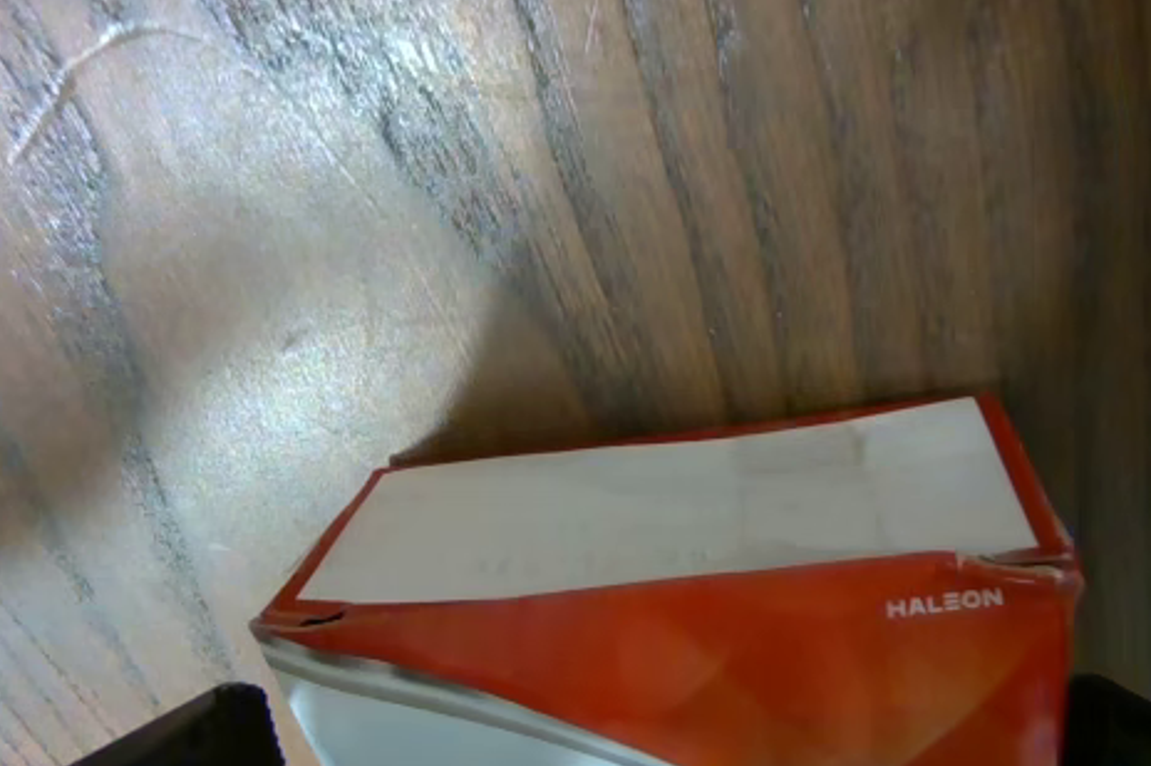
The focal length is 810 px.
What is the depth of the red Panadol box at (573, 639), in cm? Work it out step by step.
True size ≈ 7.0 cm
Endpoints: (259, 639), (1070, 639)
Size in the image = 1070 - 259 = 811 px
Distance from the camera = focal length × true size / size in the image = 810 × 7.0 / 811 = 7.0 cm
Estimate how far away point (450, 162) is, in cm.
7.9
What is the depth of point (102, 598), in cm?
11.0
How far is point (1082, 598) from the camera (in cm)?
9.5
